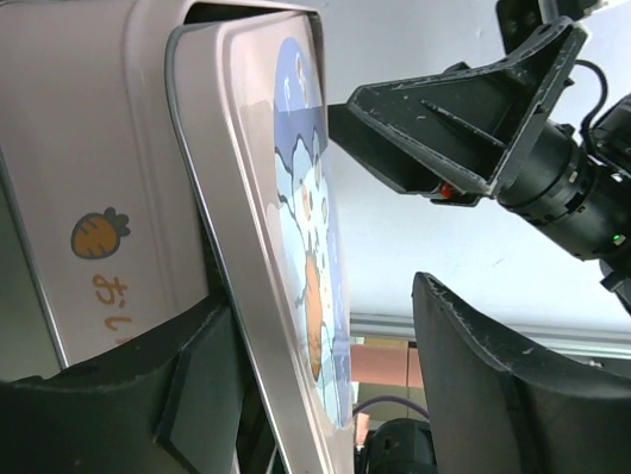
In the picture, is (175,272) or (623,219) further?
(623,219)

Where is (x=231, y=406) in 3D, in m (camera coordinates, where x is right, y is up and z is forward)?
(-0.021, -0.043, 0.120)

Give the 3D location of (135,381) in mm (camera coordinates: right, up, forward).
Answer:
(-25, -20, 65)

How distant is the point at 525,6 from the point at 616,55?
183 millimetres

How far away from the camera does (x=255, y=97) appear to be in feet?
0.373

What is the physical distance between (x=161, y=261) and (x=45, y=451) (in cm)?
7.7

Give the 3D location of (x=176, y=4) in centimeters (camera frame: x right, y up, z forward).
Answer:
(-3.2, 5.4, 10.6)

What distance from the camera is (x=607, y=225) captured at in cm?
27.4

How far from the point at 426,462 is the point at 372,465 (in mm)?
47

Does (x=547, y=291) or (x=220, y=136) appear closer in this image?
(x=220, y=136)

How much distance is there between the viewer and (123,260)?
0.420ft

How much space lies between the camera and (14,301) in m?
0.128

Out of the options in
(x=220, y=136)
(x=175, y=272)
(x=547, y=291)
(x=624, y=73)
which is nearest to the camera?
(x=220, y=136)

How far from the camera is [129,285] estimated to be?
131 millimetres

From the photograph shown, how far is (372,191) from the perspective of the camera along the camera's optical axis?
58.0 cm

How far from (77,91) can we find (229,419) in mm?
87

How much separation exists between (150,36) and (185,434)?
0.274ft

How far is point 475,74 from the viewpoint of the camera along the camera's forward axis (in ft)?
0.720

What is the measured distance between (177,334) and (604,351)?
83.9cm

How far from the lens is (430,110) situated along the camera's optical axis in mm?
222

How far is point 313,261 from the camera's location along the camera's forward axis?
16.9 cm

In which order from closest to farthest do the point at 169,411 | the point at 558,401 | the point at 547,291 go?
the point at 558,401 → the point at 169,411 → the point at 547,291
